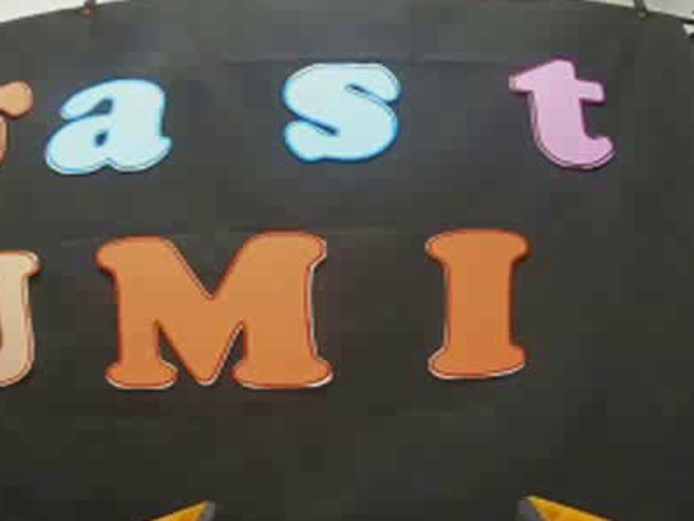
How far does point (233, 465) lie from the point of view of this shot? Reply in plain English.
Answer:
From where the picture was taken, point (233, 465) is about 823 mm away.
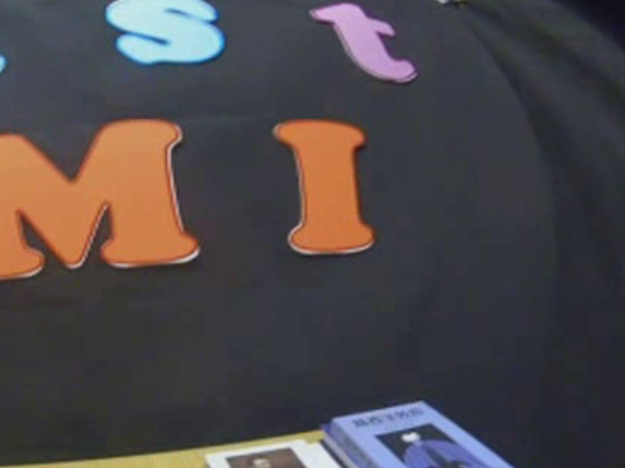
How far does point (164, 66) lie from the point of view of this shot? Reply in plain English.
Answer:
From where the picture was taken, point (164, 66) is about 738 mm away.
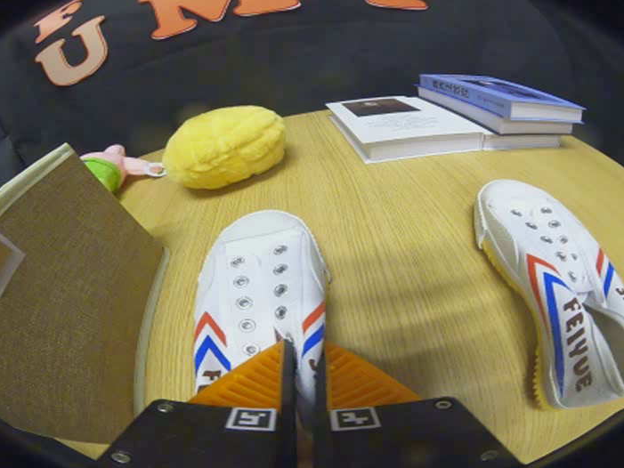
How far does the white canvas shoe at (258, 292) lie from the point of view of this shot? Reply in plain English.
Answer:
From where the picture was taken, the white canvas shoe at (258, 292) is about 157 mm away.
